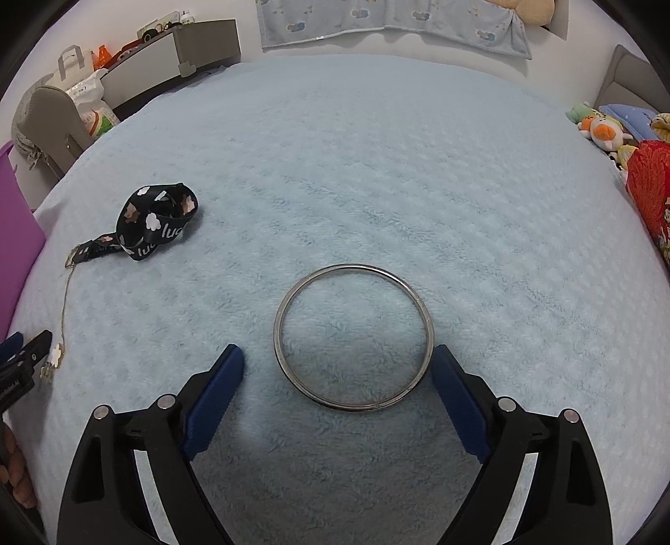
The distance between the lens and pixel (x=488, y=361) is 10 cm.
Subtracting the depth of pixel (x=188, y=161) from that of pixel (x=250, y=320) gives -10 cm.
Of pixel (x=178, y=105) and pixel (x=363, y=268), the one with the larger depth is pixel (x=178, y=105).
